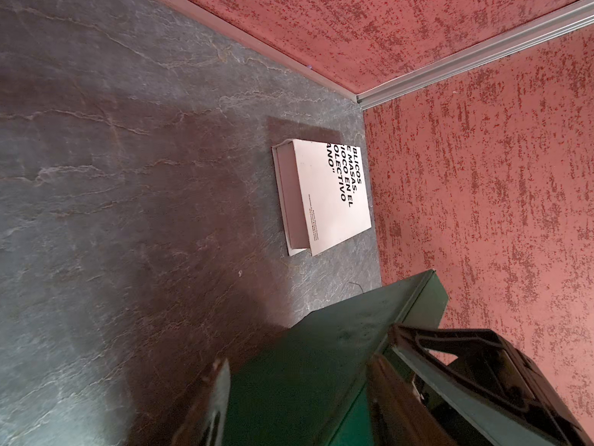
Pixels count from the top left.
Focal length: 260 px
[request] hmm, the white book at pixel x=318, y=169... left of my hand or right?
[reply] Right, judging by the image.
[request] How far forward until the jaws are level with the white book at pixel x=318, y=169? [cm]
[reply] Something like 32.5 centimetres.
